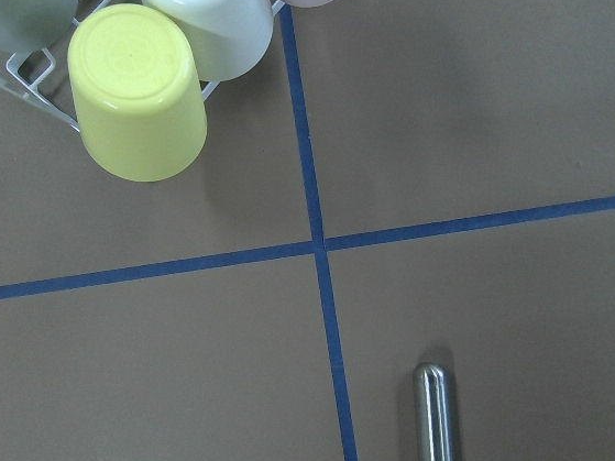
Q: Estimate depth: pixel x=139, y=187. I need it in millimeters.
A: 388 mm
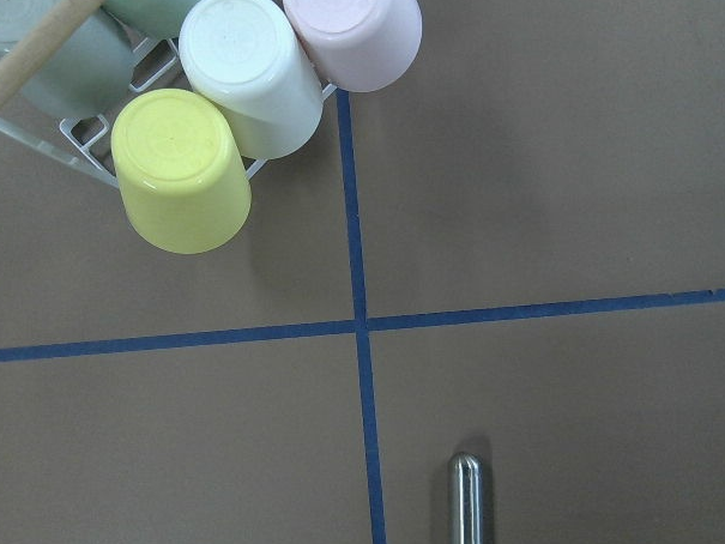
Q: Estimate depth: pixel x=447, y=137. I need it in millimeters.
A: 427 mm
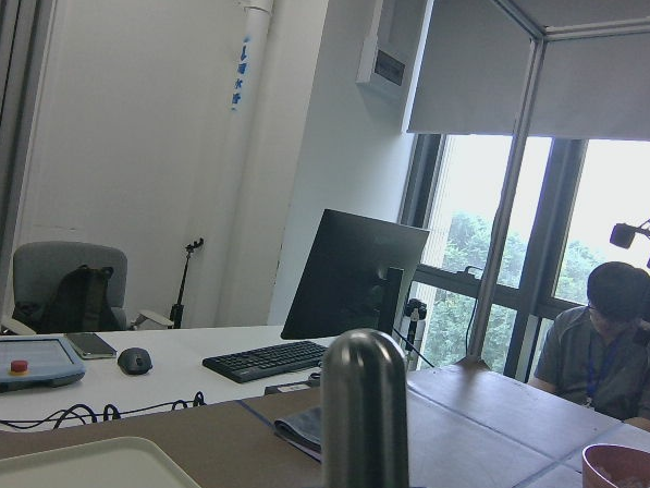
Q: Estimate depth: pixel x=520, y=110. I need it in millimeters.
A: 1360 mm
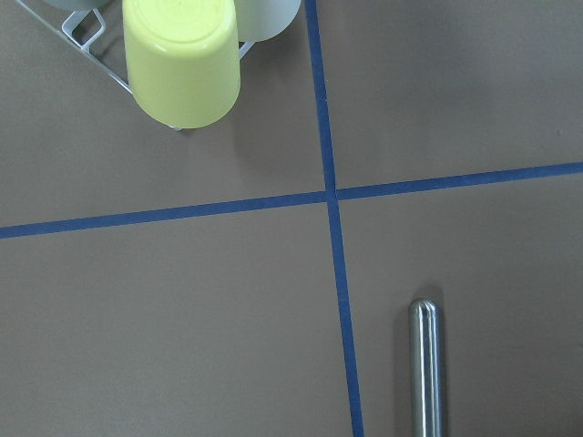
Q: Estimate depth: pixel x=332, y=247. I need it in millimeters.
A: 373 mm
